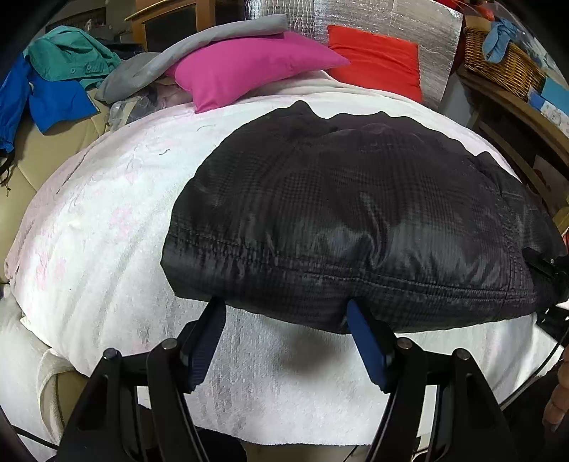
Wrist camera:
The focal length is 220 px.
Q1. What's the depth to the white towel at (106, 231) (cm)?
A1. It's roughly 17.6 centimetres from the lens.

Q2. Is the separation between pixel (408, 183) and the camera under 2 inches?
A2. Nope

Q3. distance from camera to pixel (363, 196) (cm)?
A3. I'd estimate 11.1 centimetres.

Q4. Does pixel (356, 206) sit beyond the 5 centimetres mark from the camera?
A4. Yep

